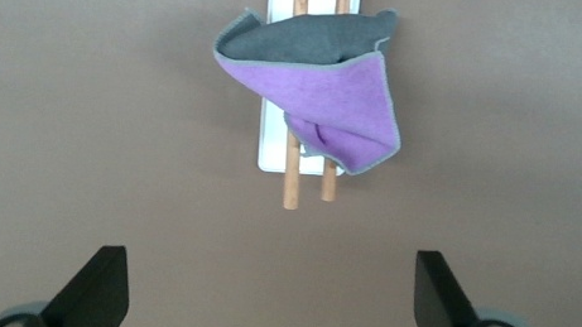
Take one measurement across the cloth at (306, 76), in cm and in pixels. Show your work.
Actual size ~ 12.6 cm
Edges: (306, 15), (306, 154)
Apparent size = 154 - 15 = 139 px
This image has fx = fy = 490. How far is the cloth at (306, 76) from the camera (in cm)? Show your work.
Depth = focal length * actual size / apparent size = 490 * 12.6 / 139 = 44.4 cm
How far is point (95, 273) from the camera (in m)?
0.130
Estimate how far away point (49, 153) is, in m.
0.604
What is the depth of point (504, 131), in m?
0.609
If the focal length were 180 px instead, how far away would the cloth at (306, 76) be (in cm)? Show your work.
Depth = focal length * actual size / apparent size = 180 * 12.6 / 139 = 16.3 cm
